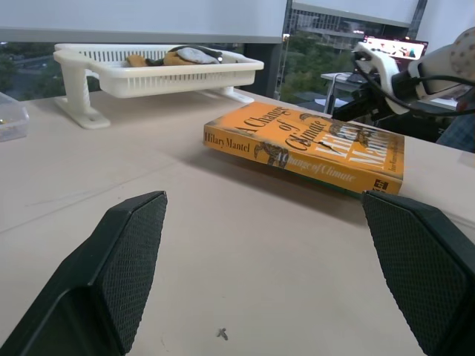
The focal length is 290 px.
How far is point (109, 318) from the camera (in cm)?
6.1
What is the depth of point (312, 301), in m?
0.228
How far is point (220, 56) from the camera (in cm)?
68.0
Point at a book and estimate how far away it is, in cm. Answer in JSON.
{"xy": [303, 144], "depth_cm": 36.1}
